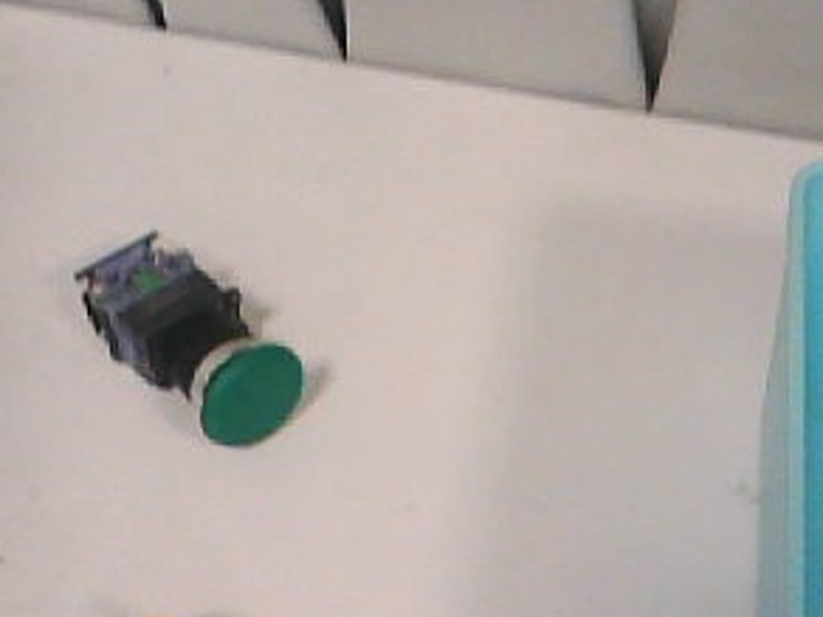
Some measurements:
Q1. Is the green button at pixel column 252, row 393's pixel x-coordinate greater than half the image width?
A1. no

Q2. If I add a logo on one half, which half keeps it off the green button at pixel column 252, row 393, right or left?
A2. right

